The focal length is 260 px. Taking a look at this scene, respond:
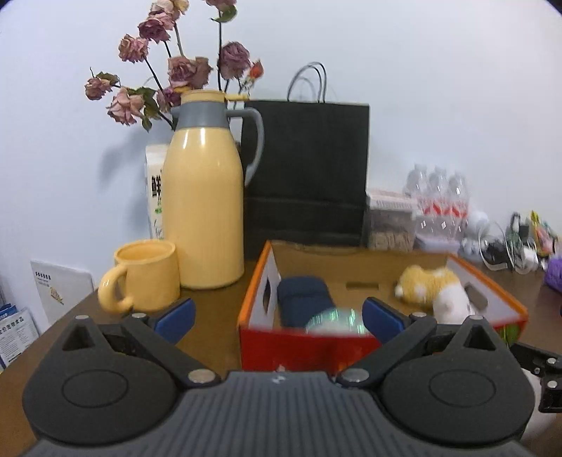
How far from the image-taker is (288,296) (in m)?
0.34

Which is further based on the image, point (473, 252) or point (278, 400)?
point (473, 252)

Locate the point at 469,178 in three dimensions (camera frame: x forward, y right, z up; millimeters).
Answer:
(571, 523, 153)

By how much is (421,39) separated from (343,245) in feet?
1.95

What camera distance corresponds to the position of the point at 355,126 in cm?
45.7

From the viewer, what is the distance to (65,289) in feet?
2.42

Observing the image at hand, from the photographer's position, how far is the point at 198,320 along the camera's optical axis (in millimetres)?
320

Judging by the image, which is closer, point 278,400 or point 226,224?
point 278,400

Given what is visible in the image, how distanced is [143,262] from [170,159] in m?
0.16

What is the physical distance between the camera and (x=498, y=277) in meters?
0.45

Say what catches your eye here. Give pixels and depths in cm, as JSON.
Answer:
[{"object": "dark blue pouch", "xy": [303, 298], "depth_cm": 33.3}, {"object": "yellow mug", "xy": [146, 274], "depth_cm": 31.1}, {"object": "yellow thermos", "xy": [204, 210], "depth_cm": 37.2}, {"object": "shiny disc", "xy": [336, 319], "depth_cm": 24.1}]

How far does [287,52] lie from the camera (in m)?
0.52

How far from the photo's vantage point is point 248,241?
1.754 ft

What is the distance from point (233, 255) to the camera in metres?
0.42

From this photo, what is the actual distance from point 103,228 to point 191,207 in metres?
0.51

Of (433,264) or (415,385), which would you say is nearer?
(415,385)

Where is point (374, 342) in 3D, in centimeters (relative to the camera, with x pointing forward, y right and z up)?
(19.5, 7.9, -9.0)

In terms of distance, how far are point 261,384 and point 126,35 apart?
23.82 inches
